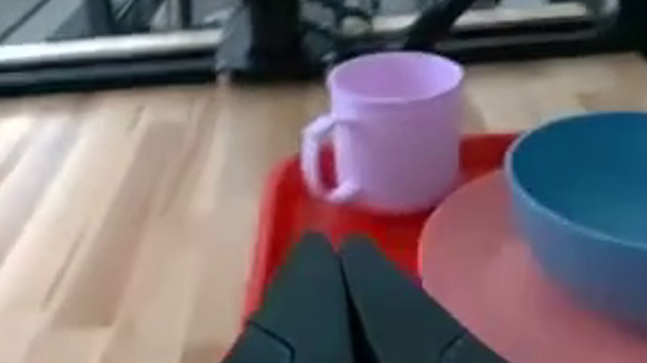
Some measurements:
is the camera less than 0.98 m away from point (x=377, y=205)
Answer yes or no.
Yes
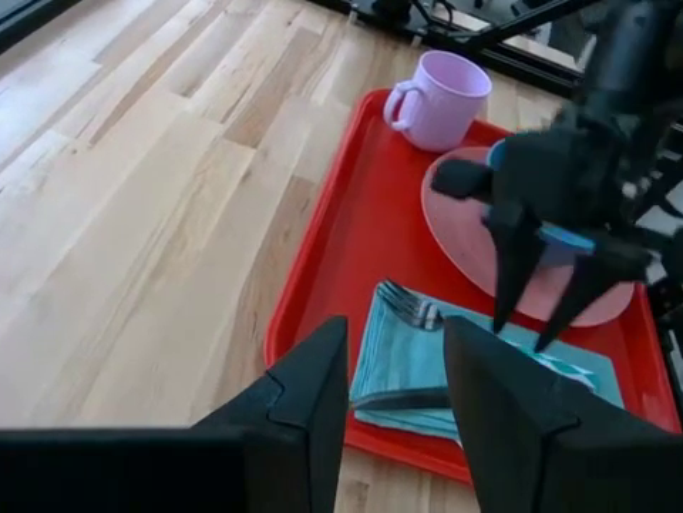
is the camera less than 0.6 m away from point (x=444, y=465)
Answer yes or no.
Yes
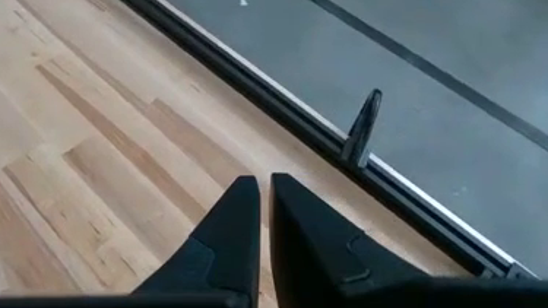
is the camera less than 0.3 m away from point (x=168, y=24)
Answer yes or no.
No
